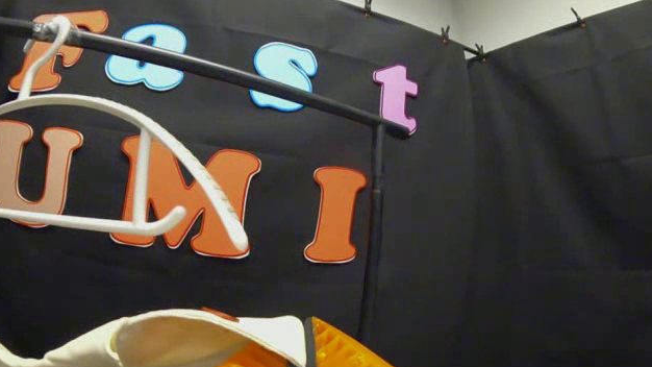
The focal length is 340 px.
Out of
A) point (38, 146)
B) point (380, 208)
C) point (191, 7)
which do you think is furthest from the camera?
point (191, 7)

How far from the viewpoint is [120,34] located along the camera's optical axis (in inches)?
30.48

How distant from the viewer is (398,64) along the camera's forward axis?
1151 millimetres

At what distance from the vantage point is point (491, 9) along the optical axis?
166.6 cm

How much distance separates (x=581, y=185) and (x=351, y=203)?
0.78m

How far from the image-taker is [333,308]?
3.224ft

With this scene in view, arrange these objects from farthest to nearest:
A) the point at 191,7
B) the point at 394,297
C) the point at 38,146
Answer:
the point at 394,297 → the point at 191,7 → the point at 38,146

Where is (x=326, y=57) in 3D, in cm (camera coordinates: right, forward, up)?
(0.8, 102.9, 47.1)

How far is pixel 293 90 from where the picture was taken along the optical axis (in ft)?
1.20

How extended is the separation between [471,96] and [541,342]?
115.2 centimetres

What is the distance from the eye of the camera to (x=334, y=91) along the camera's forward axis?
103.4cm

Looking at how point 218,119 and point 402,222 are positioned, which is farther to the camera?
point 402,222

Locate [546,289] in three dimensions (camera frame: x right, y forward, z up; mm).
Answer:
(751, 892, -413)

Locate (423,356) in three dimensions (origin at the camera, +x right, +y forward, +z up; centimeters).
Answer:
(38.7, 108.3, -75.3)

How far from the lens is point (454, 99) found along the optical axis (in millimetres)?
1246

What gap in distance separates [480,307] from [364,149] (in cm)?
82.0

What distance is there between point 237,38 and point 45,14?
704 millimetres

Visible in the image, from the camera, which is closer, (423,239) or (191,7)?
(191,7)

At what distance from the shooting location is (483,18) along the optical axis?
5.689ft

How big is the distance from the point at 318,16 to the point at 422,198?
2.670 ft

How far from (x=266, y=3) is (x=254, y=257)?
92.8 cm

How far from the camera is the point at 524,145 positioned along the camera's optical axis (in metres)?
1.07

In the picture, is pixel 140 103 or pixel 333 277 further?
pixel 333 277
